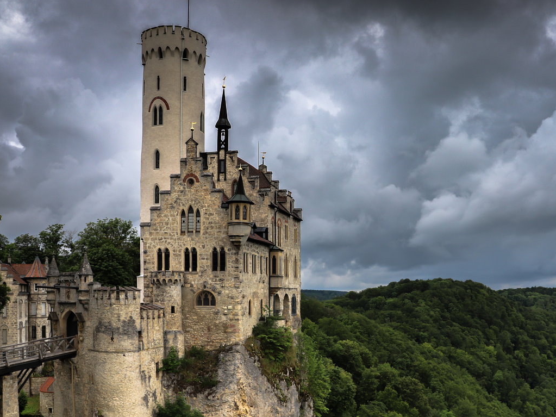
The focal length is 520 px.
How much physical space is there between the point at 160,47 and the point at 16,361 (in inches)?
1066

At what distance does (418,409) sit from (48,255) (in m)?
56.8

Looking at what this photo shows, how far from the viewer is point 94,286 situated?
34.8m

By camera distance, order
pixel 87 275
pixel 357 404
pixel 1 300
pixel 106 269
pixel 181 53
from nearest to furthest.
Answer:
1. pixel 1 300
2. pixel 87 275
3. pixel 181 53
4. pixel 106 269
5. pixel 357 404

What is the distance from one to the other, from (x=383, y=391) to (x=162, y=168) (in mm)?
48206

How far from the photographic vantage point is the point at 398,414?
220 feet

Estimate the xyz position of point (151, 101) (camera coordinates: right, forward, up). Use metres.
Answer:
(-10.50, 46.66, 8.98)

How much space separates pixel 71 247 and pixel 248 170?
36.3 metres

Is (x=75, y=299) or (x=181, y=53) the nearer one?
(x=75, y=299)

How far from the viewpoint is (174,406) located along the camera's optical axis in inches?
1432

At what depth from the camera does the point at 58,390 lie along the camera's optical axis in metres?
36.0

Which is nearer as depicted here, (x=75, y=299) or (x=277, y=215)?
(x=75, y=299)

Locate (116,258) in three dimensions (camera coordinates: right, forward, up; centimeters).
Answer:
(-1736, 5915, -553)

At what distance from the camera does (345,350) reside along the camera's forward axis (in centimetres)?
7752

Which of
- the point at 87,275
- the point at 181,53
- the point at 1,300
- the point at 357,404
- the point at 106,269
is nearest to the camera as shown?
the point at 1,300

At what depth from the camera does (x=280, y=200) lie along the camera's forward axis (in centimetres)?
5340

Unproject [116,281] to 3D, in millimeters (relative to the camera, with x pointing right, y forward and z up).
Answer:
(-16920, 57653, -7820)

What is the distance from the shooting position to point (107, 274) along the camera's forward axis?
57.5 meters

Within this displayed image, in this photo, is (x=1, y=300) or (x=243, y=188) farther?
(x=243, y=188)

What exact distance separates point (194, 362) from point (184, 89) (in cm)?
2287

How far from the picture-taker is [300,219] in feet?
185

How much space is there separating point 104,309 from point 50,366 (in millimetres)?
27105

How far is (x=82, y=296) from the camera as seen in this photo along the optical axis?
35.4 meters
